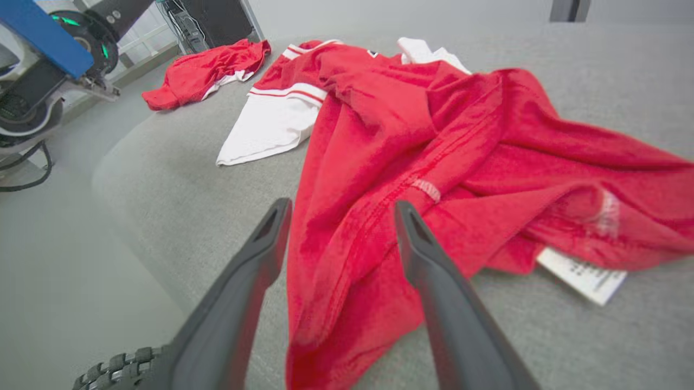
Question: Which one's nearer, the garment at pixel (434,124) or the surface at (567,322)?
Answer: the surface at (567,322)

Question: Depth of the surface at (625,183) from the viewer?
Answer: 14.1 cm

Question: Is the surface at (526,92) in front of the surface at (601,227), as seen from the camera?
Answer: no

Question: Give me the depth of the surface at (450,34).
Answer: 35.3 cm

